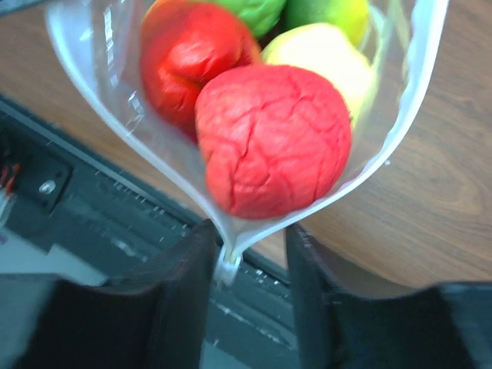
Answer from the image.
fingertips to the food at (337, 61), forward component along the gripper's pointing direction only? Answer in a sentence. Counting only the direction the gripper points, the food at (337, 61) is ahead of the jaw tips by 0.07 metres.
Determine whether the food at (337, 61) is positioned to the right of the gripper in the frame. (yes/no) yes
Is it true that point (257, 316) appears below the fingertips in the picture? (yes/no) Yes.
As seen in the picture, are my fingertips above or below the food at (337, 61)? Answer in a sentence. In the picture, the fingertips are below the food at (337, 61).
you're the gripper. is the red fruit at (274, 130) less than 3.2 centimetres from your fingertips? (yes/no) no
